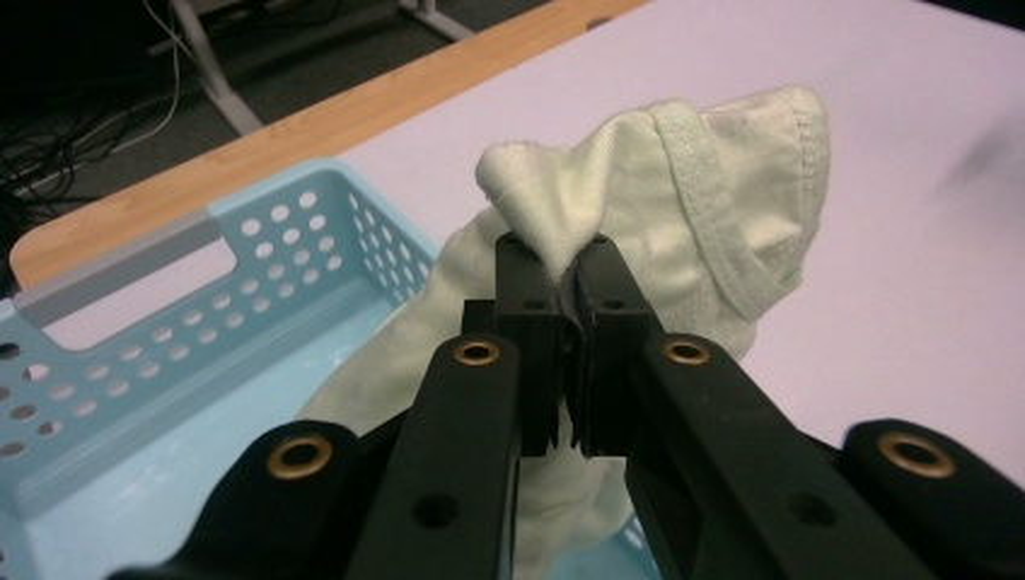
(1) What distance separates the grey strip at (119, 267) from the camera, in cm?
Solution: Approximately 23 cm.
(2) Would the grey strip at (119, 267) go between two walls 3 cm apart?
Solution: yes
